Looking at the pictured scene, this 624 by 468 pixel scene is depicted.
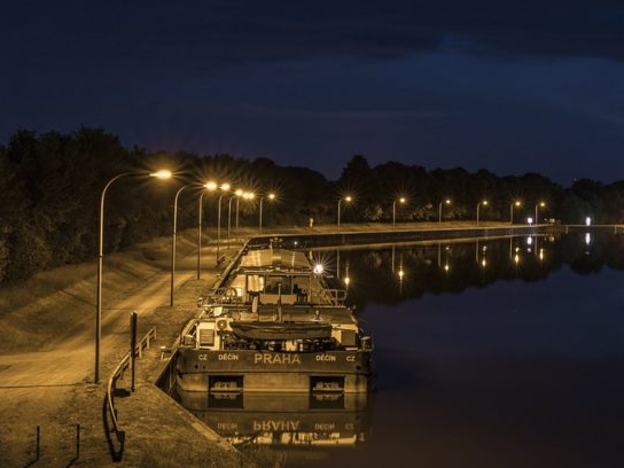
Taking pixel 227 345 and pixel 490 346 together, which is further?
pixel 490 346

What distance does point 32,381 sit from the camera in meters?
34.9

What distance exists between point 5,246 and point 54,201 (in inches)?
516

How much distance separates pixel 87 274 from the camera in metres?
70.9

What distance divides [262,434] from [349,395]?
523cm

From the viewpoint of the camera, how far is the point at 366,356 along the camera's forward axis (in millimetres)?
41009

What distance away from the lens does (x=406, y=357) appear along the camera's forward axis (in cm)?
5630

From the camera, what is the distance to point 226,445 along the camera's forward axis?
2950cm

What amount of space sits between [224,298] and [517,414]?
1847cm

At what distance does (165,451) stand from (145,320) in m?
26.4

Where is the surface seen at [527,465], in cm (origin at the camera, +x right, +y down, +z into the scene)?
(689, 740, 3374)

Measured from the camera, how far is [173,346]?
142 feet

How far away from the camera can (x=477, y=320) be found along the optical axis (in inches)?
2930

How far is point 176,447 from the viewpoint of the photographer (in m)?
27.0

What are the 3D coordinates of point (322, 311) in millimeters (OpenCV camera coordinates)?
(528, 3676, 50321)

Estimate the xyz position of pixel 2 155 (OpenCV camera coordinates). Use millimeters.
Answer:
(-17734, -4520, 61561)

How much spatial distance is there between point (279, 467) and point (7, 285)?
3520 cm

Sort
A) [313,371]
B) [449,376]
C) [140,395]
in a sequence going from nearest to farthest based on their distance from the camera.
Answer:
1. [140,395]
2. [313,371]
3. [449,376]

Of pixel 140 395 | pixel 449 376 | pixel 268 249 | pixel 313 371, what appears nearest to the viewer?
pixel 140 395

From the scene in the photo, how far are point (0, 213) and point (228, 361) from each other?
18.4m

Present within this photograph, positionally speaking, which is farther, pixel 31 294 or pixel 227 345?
pixel 31 294

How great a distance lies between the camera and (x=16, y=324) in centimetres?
4828

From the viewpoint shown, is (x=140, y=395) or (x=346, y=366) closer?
(x=140, y=395)
